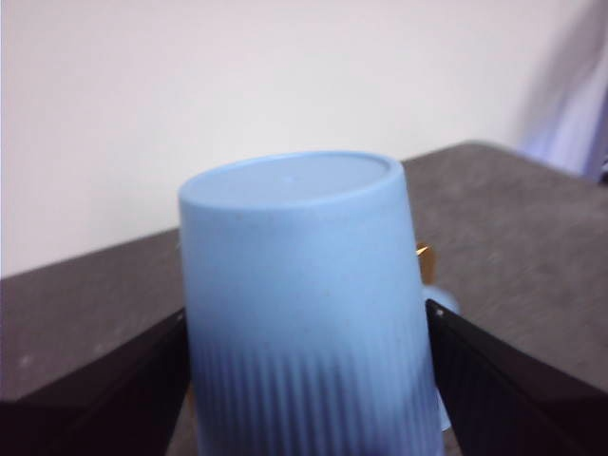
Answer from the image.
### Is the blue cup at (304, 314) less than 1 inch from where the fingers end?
No.

